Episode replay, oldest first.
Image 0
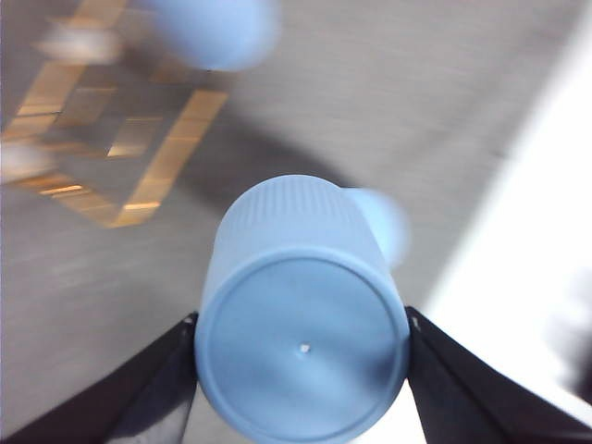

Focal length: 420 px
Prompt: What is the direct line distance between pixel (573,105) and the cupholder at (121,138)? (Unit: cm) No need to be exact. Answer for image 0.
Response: 40 cm

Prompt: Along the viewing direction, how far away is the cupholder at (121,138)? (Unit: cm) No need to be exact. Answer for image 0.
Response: 39 cm

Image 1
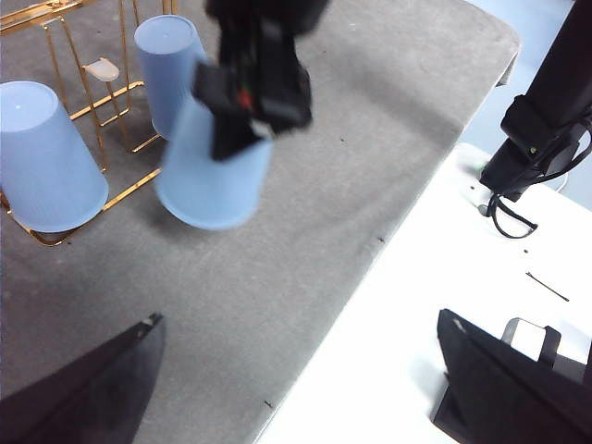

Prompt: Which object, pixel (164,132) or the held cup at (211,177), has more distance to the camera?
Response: pixel (164,132)

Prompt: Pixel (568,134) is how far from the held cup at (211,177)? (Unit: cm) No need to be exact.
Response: 39 cm

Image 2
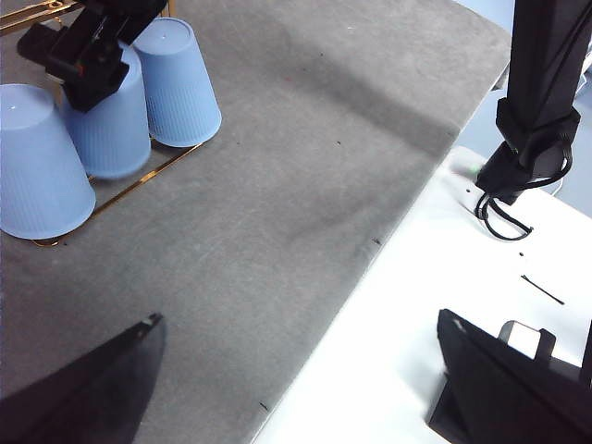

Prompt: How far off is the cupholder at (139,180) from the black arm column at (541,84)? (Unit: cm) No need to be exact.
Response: 44 cm

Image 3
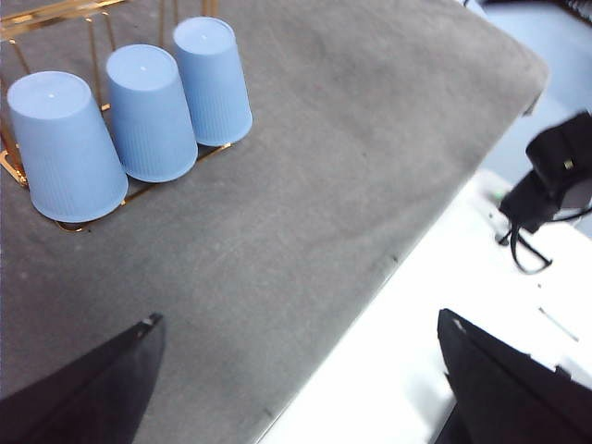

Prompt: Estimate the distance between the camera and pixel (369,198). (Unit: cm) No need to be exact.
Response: 54 cm

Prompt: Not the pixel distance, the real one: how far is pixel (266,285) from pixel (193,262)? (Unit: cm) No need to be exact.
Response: 8 cm

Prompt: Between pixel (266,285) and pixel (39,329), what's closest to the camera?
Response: pixel (39,329)

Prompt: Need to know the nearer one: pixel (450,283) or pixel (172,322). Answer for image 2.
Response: pixel (172,322)

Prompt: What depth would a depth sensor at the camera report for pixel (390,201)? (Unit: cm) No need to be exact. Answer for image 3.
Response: 54 cm

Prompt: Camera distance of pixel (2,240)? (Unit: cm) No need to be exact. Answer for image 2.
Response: 41 cm

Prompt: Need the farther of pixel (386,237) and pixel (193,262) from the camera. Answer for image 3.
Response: pixel (386,237)

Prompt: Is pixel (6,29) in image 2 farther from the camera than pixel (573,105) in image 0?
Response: no

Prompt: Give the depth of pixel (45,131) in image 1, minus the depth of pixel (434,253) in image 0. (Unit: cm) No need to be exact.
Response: -5 cm

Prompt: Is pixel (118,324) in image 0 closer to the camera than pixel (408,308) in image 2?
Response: yes

